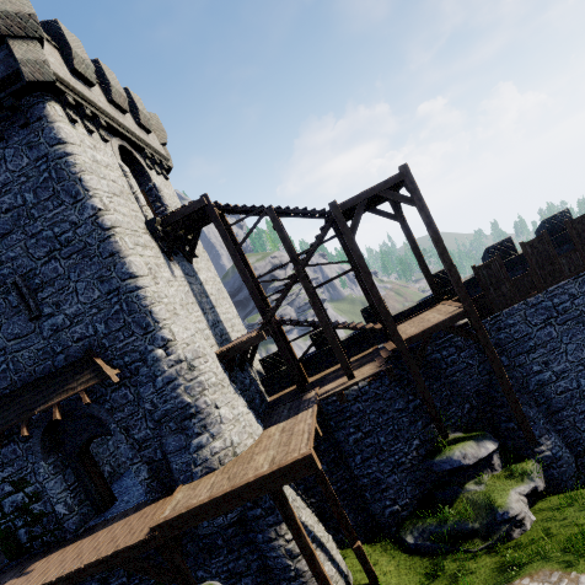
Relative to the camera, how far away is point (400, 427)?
1524cm

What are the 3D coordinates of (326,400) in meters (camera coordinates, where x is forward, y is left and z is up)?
(15.88, -1.41, -4.48)

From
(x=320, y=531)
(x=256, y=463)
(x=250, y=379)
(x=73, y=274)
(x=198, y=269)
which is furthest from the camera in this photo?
(x=198, y=269)

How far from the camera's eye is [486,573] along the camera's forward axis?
37.9ft

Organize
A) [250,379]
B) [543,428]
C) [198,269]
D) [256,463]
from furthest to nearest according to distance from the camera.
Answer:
[198,269]
[250,379]
[543,428]
[256,463]

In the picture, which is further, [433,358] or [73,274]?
[433,358]

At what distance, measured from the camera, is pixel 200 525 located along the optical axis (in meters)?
12.9

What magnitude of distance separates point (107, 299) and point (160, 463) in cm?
607

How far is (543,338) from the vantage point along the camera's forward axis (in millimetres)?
15787

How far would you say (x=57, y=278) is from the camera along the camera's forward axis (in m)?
13.9

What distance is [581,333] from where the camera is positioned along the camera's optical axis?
15.6 metres

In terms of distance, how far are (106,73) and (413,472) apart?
2108 centimetres

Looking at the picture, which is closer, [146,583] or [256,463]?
[256,463]

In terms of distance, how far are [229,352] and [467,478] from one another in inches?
408

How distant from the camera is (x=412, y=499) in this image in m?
14.6

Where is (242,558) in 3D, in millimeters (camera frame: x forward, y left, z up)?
(12705, 1672, -9008)

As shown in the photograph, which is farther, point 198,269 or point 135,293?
point 198,269

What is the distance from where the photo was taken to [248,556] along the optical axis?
1270cm

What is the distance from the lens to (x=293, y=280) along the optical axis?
628 inches

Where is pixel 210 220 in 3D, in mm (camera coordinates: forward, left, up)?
(19237, 3864, 3344)

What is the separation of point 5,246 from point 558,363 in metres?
21.4

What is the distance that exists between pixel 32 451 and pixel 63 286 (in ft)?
20.1

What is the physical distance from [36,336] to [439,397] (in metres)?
15.4
